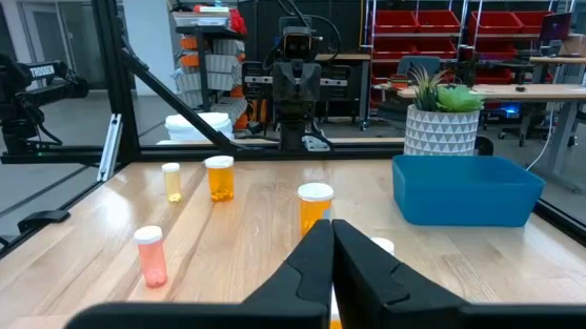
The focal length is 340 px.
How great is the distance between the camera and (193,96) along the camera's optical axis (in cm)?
291.2

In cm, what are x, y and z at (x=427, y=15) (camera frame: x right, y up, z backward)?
(145.6, 161.3, -369.8)

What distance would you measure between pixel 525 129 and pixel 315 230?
4075mm

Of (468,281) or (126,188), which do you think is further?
(126,188)

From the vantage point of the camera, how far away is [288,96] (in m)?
0.540

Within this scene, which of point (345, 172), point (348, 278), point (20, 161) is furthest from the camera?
point (20, 161)

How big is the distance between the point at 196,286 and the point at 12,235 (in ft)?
1.081

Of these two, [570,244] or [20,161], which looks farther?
[20,161]

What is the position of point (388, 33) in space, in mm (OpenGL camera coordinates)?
(1032, 1415, -3693)

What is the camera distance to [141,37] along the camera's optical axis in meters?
4.310

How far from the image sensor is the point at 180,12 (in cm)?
260.7

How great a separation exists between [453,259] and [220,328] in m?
0.423

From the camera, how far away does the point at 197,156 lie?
0.753m

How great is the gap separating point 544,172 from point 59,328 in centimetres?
342.2

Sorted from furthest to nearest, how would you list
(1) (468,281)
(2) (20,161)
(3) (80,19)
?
1. (3) (80,19)
2. (2) (20,161)
3. (1) (468,281)

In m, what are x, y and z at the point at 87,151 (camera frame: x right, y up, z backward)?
(-0.462, 0.028, -0.766)

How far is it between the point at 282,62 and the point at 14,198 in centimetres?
268.0

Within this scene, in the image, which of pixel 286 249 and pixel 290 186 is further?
pixel 290 186

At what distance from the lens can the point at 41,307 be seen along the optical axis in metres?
0.327

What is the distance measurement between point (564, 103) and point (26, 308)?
333.3 centimetres

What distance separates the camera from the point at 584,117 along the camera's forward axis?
2.834 m

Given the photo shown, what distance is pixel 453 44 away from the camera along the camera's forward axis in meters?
3.760

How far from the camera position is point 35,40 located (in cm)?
436.9
